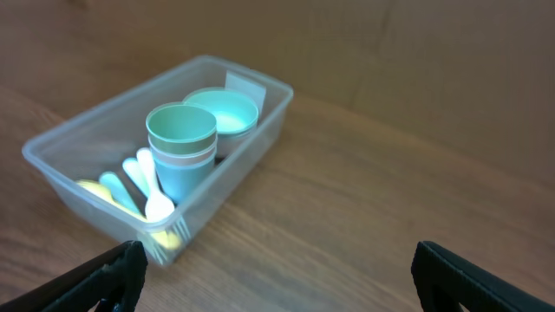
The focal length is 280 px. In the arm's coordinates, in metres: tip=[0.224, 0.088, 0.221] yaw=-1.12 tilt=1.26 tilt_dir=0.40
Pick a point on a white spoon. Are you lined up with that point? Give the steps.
White spoon: at (159, 209)
Where the gripper would land, going straight down: below the image
Offset right in the image ≈ -0.110 m
Offset up in the image ≈ 0.159 m
Image right, in the arm's axes = (cos(yaw), sin(yaw)) = (cos(-1.12), sin(-1.12)) = (0.436, -0.900)
Image up, in the arm's axes = (-sin(yaw), cos(yaw)) = (0.900, 0.436)
Move = offset right × image right + offset up × image up = -0.110 × (0.436, -0.900) + 0.159 × (0.900, 0.436) = (0.095, 0.168) m
New position = tip + move = (0.224, 0.088) + (0.095, 0.168) = (0.319, 0.256) m
Length of the move = √(0.095² + 0.168²) = 0.193 m
Lined up (within 0.02 m)? 0.193 ≥ 0.02, so no
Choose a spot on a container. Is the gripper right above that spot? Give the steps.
Container: at (80, 150)
Where the gripper would land, going straight down: below the image
Offset right in the image ≈ -0.214 m
Offset up in the image ≈ 0.206 m
Image right, in the arm's axes = (cos(yaw), sin(yaw)) = (cos(-1.12), sin(-1.12)) = (0.436, -0.900)
Image up, in the arm's axes = (-sin(yaw), cos(yaw)) = (0.900, 0.436)
Move = offset right × image right + offset up × image up = -0.214 × (0.436, -0.900) + 0.206 × (0.900, 0.436) = (0.092, 0.282) m
New position = tip + move = (0.224, 0.088) + (0.092, 0.282) = (0.316, 0.370) m
Length of the move = √(0.092² + 0.282²) = 0.297 m
Lined up (within 0.02 m)? 0.297 ≥ 0.02, so no
